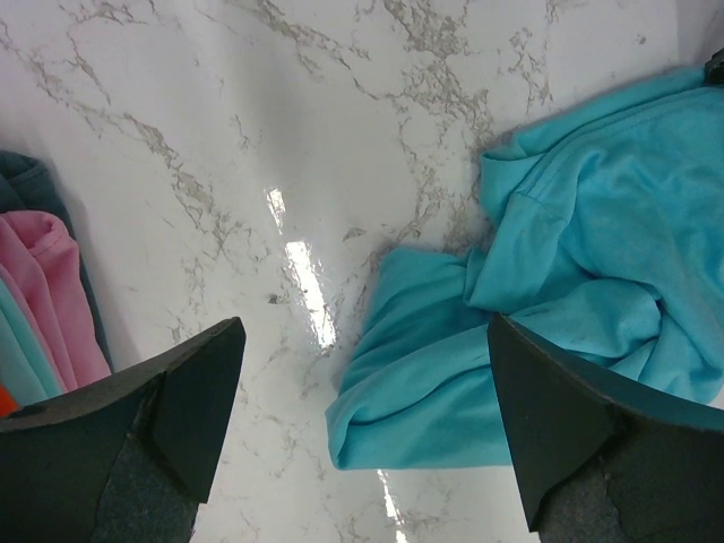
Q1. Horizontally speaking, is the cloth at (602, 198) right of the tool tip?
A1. yes

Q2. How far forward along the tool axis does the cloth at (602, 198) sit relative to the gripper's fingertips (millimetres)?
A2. 109 mm

